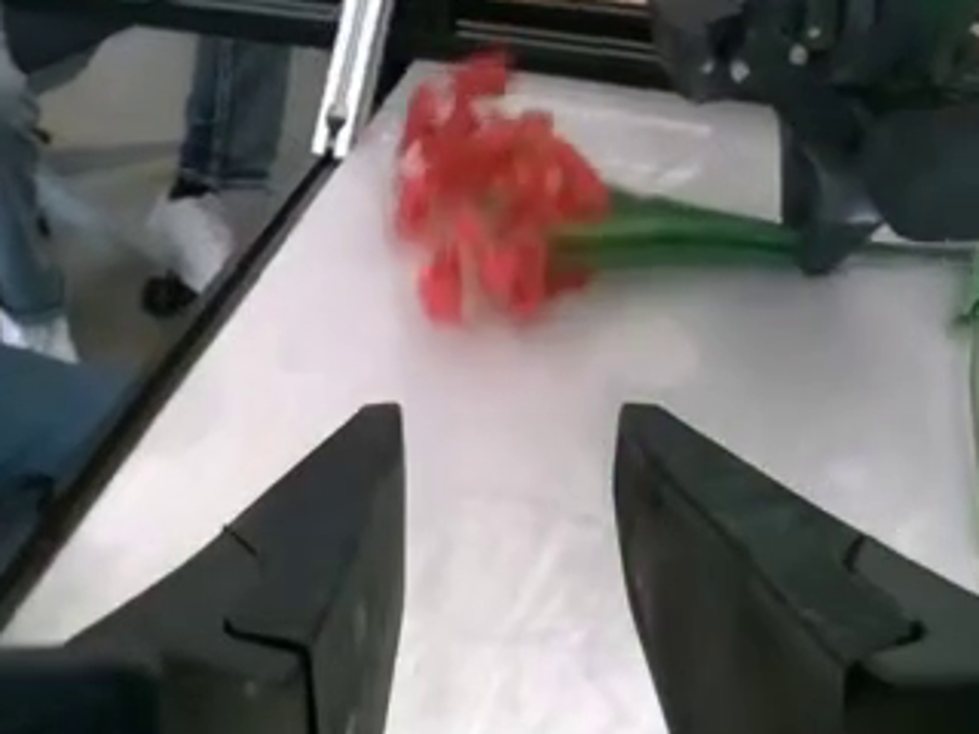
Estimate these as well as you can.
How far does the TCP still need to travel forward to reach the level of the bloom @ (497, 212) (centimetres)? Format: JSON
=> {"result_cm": 29.8}
